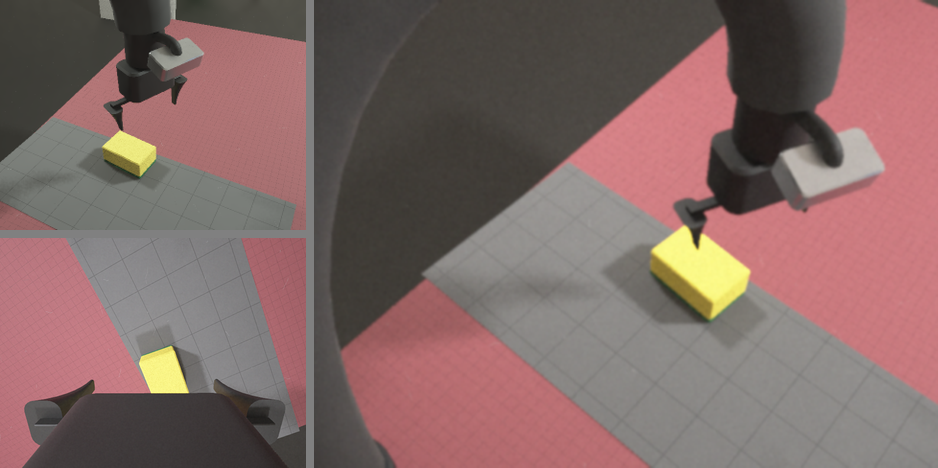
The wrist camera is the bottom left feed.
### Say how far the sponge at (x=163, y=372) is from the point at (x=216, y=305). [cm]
13.6 centimeters

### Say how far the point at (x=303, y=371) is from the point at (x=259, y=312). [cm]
13.9 centimeters

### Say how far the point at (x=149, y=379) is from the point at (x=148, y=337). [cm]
7.1 centimeters

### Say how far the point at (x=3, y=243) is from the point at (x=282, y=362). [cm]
48.7 centimeters

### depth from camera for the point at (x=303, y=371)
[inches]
10.8 inches

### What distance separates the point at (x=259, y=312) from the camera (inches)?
9.8 inches

